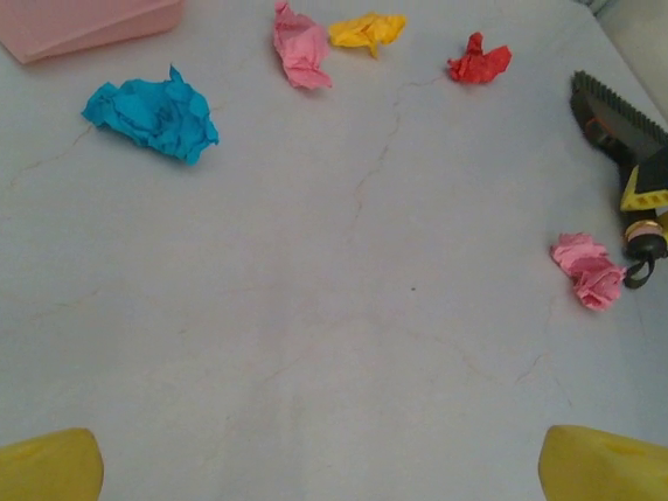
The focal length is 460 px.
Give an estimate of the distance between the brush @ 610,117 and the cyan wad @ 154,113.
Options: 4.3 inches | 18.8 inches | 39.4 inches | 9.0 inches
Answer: 18.8 inches
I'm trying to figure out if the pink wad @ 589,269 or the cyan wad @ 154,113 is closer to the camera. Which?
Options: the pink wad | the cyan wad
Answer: the cyan wad
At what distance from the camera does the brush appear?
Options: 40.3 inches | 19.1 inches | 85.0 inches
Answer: 19.1 inches
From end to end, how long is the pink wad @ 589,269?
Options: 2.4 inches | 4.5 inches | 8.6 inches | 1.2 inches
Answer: 2.4 inches
